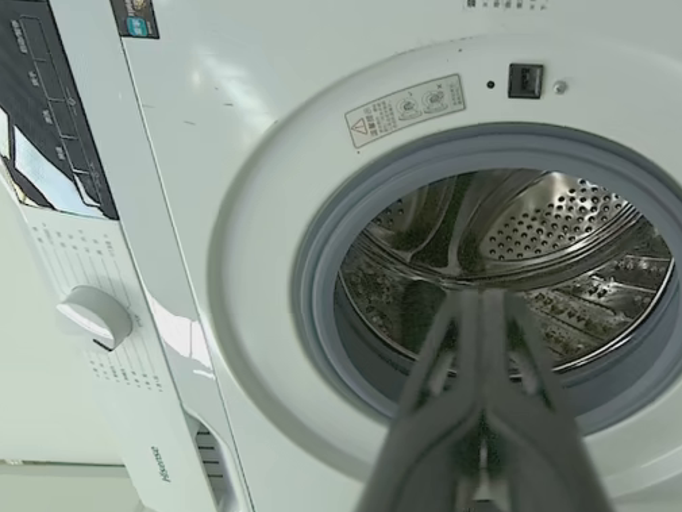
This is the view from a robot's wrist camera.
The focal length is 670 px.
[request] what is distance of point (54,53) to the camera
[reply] About 44.3 cm.
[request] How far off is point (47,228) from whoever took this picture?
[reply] About 54.1 cm.
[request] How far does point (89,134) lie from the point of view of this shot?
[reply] About 47.3 cm.
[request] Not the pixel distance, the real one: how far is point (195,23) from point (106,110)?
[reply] About 8.9 cm.
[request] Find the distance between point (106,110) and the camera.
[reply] About 45.7 cm.
